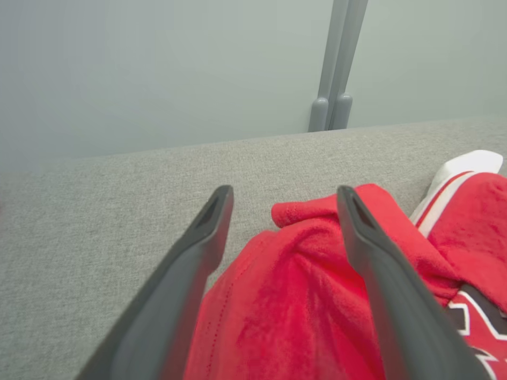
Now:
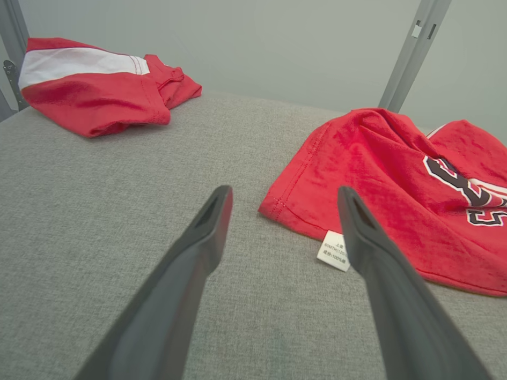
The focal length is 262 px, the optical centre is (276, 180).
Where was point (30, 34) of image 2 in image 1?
out of view
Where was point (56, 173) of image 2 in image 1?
out of view
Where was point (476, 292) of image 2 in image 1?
out of view
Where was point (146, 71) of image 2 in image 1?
out of view
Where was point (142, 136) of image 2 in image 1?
out of view
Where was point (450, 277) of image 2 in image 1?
out of view
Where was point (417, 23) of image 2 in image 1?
out of view
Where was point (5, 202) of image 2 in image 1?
out of view
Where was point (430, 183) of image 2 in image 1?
out of view
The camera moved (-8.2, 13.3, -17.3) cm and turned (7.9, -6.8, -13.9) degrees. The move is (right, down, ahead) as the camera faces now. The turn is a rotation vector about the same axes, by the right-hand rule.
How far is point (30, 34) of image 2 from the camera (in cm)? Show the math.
In image 1: out of view, so can't triangulate
Depth ≈ 64.3 cm
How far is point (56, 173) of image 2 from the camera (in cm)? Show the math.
In image 1: out of view, so can't triangulate
Depth ≈ 22.8 cm
